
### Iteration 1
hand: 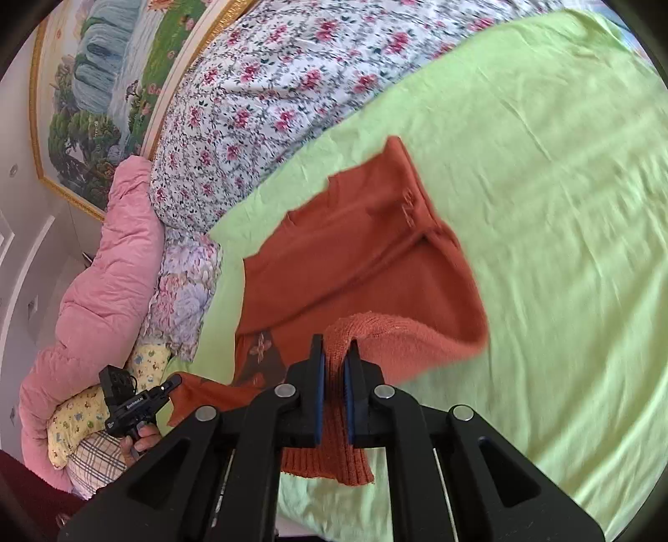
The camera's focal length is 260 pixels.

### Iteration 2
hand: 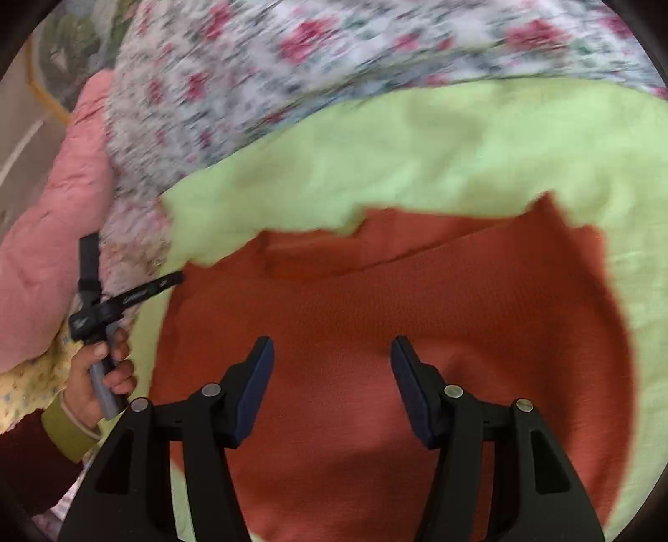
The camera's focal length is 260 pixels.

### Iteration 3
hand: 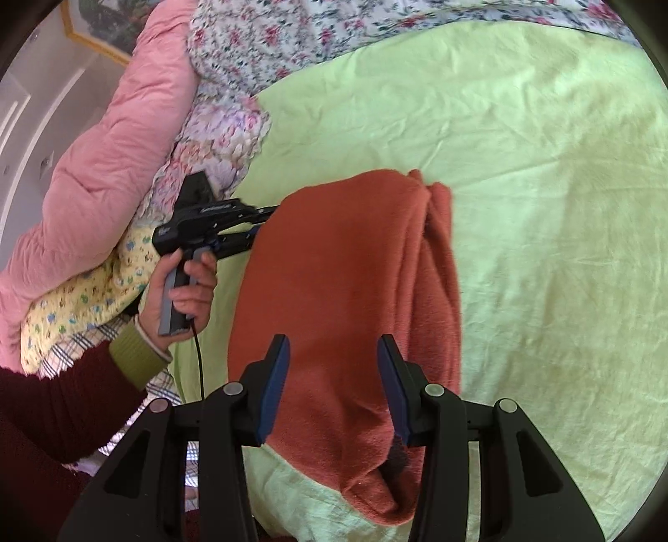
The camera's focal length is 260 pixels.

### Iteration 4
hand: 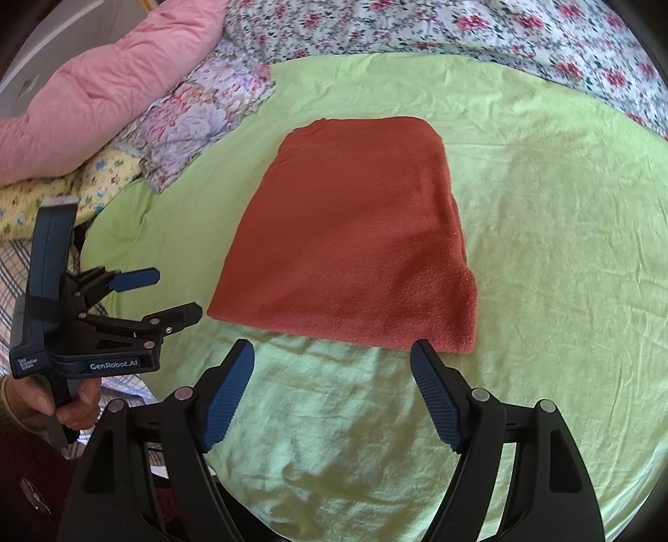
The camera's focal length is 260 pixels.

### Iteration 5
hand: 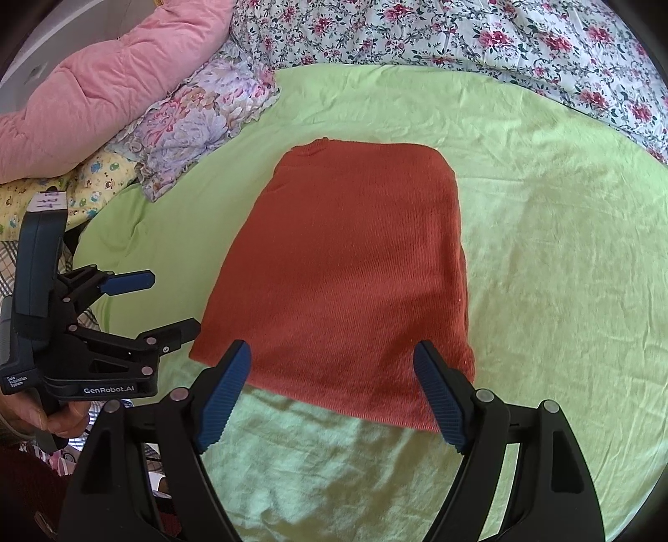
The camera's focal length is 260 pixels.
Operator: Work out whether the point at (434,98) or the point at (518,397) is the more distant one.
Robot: The point at (434,98).
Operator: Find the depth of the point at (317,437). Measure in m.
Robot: About 0.177 m.
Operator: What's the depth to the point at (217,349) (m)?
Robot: About 0.207 m.
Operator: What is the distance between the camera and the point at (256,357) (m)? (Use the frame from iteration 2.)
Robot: About 0.099 m.
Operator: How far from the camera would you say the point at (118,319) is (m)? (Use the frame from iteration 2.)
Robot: About 0.210 m.
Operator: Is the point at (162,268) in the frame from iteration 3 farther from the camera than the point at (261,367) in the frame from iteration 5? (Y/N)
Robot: Y.
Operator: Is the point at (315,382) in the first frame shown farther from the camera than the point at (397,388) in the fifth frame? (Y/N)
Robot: N.
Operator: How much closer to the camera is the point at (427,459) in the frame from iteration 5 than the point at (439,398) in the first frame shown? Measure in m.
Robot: 0.042 m.
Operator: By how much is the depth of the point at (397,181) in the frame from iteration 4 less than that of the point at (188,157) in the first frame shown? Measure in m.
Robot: 0.323 m.
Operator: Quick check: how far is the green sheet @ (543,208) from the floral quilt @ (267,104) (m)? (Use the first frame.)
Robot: About 0.507 m.
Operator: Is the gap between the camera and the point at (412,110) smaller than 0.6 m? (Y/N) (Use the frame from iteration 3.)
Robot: Y.
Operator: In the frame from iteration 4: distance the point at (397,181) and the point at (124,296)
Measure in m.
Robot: About 0.477 m.
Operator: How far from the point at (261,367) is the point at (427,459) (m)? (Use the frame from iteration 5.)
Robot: About 0.145 m.
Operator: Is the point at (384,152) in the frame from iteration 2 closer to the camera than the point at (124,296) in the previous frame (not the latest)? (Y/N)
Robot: Y.
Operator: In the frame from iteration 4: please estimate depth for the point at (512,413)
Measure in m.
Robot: About 0.063 m.
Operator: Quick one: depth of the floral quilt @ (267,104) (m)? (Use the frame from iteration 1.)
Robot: About 0.431 m.
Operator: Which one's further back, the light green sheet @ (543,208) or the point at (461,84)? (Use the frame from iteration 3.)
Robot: The point at (461,84).
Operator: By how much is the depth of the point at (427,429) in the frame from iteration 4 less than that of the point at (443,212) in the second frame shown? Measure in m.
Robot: 0.032 m.
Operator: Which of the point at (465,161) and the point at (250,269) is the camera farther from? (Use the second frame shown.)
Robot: The point at (250,269).
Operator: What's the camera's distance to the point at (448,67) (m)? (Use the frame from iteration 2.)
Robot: About 0.146 m.
